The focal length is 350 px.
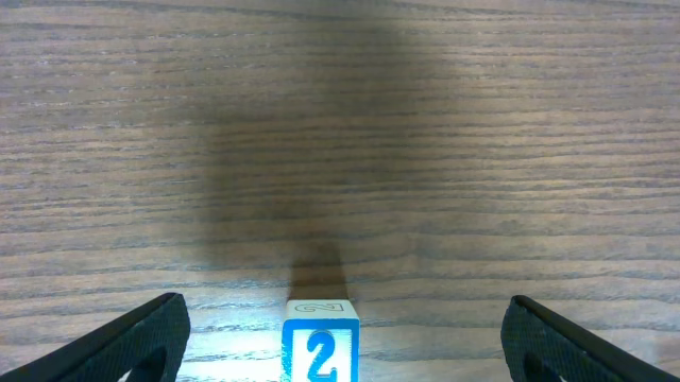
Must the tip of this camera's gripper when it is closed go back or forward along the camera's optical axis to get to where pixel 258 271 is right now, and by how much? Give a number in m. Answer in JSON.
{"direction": "forward", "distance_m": 0.063}

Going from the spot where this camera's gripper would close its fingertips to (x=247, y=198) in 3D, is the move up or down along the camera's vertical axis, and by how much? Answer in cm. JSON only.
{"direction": "up", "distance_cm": 3.0}

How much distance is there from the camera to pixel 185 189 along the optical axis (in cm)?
15.7

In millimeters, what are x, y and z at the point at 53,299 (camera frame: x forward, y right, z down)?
(146, -124, 46)

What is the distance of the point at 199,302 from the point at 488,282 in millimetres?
139

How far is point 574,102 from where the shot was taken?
18.7 centimetres

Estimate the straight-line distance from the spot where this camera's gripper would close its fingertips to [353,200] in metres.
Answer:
0.078

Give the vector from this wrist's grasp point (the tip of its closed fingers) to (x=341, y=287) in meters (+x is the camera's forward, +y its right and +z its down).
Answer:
(0.068, 0.001, 0.011)

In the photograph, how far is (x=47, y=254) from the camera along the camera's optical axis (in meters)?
0.147

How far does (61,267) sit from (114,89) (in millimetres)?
82

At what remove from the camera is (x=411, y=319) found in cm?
16.6

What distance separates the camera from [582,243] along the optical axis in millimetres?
181

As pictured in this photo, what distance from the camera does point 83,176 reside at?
0.152m

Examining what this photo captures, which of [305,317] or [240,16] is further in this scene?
[240,16]

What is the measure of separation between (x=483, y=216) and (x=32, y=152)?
21.1cm

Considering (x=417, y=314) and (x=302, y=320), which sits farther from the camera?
(x=417, y=314)

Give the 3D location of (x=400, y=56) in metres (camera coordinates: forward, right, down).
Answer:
(0.175, 0.029, -0.069)

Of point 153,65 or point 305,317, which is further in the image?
point 153,65

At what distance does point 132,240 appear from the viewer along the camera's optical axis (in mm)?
152

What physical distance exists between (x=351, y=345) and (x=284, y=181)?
0.077 m

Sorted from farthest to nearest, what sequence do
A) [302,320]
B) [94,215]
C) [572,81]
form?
[572,81]
[94,215]
[302,320]

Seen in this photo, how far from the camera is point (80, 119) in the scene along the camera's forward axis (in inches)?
6.03

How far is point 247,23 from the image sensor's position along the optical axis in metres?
0.166

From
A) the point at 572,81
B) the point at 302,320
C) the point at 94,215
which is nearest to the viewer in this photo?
the point at 302,320

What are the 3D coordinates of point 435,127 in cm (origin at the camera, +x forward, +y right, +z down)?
(17.5, 4.7, -3.2)

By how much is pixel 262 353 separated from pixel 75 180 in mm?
114
